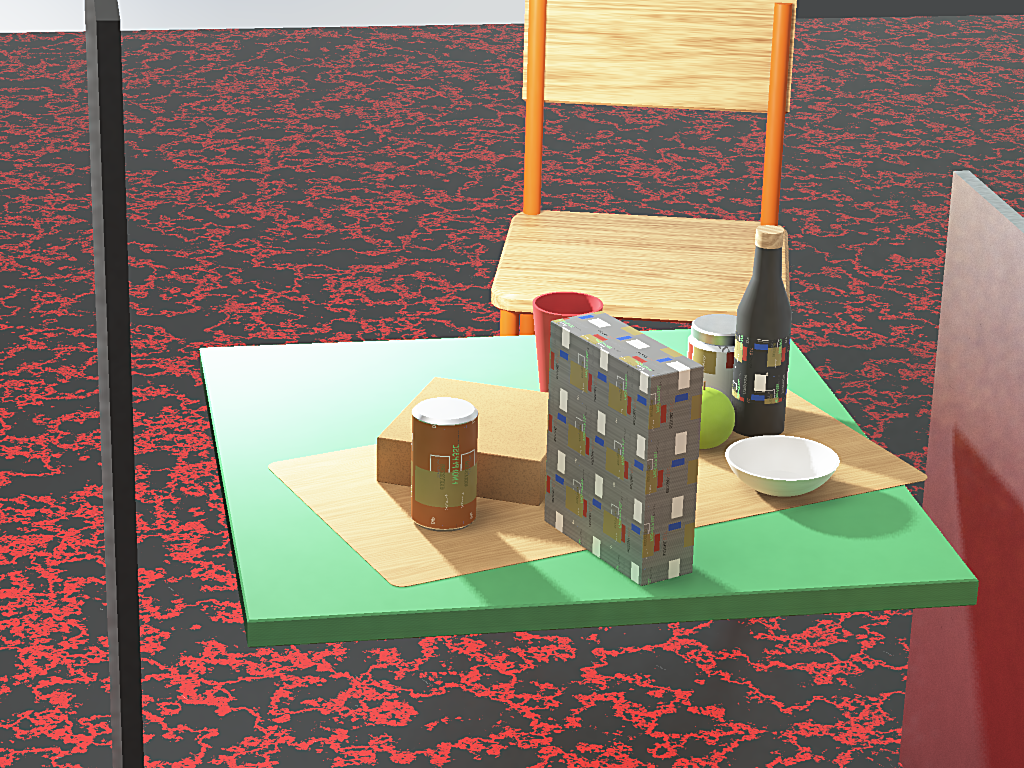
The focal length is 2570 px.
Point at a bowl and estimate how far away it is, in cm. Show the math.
Position in the image: (781, 464)
Opposite edges: (728, 461), (835, 470)
Size in the image = √((835 − 728)² + (470 − 461)²) = 107 px
Actual size ≈ 11.2 cm
Distance = focal length × actual size ÷ size in the image = 2570 × 11.2 ÷ 107 = 269.0 cm
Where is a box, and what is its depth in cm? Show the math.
Position in the image: (623, 446)
Opposite edges: (619, 570), (627, 325)
Size in the image = √((627 − 619)² + (570 − 325)²) = 245 px
Actual size ≈ 23.8 cm
Distance = focal length × actual size ÷ size in the image = 2570 × 23.8 ÷ 245 = 249.7 cm
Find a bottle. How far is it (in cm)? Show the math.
Position in the image: (762, 342)
Opposite edges: (756, 435), (770, 225)
Size in the image = √((770 − 756)² + (435 − 225)²) = 210 px
Actual size ≈ 23.4 cm
Distance = focal length × actual size ÷ size in the image = 2570 × 23.4 ÷ 210 = 286.4 cm
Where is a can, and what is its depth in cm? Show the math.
Position in the image: (444, 464)
Opposite edges: (443, 531), (445, 397)
Size in the image = √((445 − 443)² + (531 − 397)²) = 134 px
Actual size ≈ 13.4 cm
Distance = focal length × actual size ÷ size in the image = 2570 × 13.4 ÷ 134 = 257.0 cm
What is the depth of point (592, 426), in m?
2.497
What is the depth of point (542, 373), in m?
2.907
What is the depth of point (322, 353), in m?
3.034
